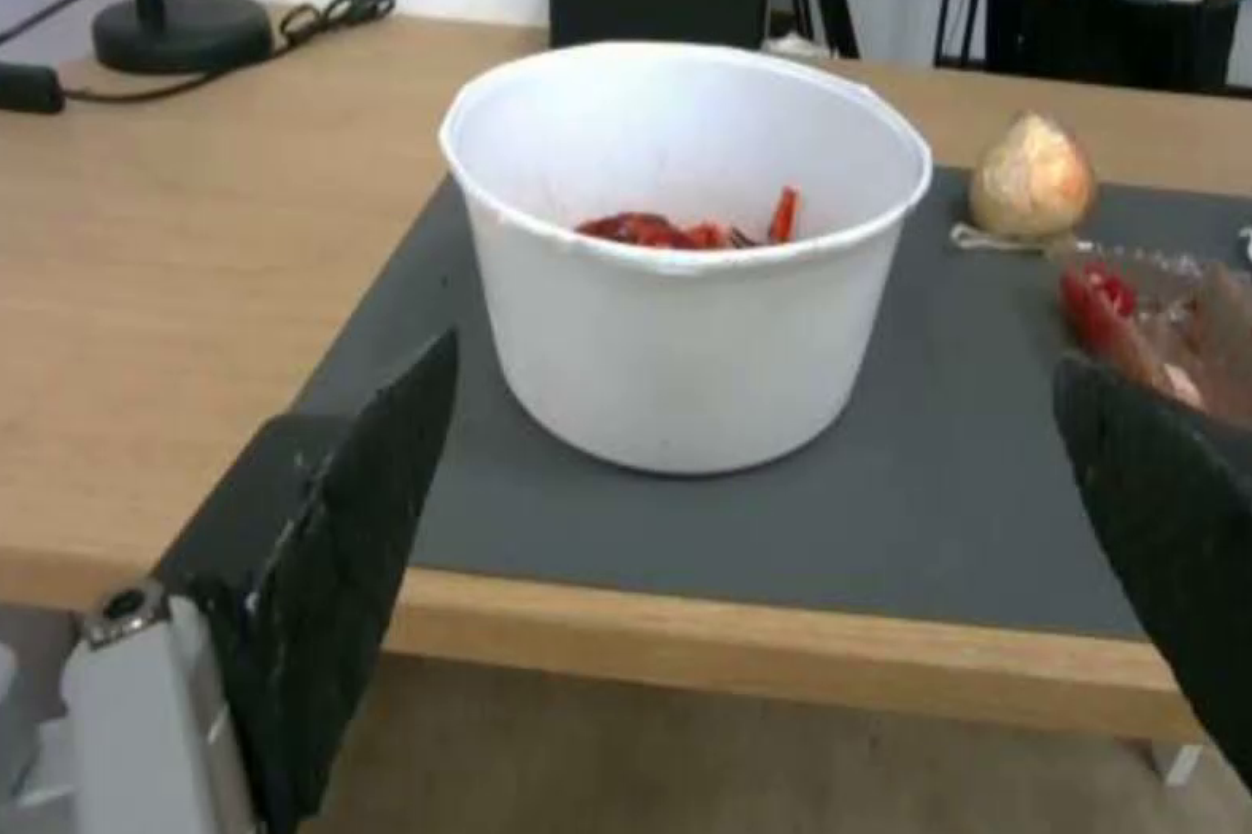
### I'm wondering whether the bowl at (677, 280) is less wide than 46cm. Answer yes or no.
Yes.

